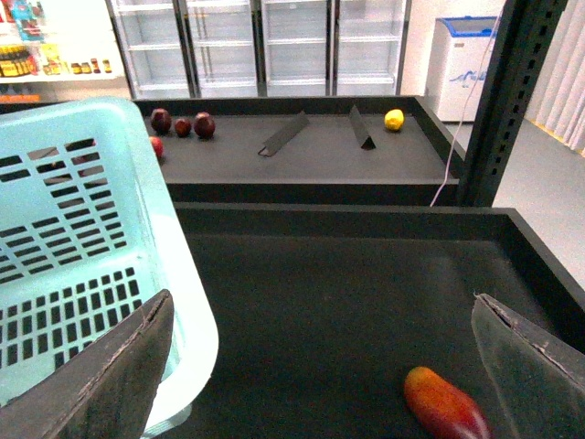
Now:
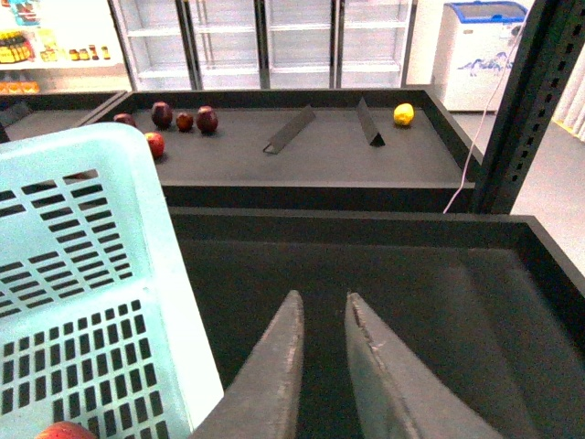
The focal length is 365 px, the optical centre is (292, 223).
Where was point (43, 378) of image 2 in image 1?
[45, 334]
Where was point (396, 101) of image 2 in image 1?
[387, 108]
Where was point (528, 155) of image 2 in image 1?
[506, 149]
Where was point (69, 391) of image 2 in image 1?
[69, 345]
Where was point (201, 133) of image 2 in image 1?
[199, 138]
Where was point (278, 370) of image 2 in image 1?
moved
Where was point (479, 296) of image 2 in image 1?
[462, 283]
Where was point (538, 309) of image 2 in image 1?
[518, 294]
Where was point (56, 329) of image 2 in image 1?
[56, 293]
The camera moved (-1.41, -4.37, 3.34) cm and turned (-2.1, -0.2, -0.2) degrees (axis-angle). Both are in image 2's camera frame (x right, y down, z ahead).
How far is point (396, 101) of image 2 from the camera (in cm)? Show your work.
Match in image 1: (387, 108)
Lens distortion: small
Corrected for the turn = (387, 108) rotated by (2.1, 0.2, 0.2) degrees = (390, 93)
Parallax in y = 93 - 101 = -8 px, too small to triangulate
Depth by eye ≈ 140.0 cm
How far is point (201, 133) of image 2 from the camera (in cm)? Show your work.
Match in image 1: (199, 138)
Lens distortion: small
Corrected for the turn = (199, 138) rotated by (2.1, 0.2, 0.2) degrees = (200, 124)
Parallax in y = 124 - 133 = -9 px, too small to triangulate
Depth by eye ≈ 125.5 cm
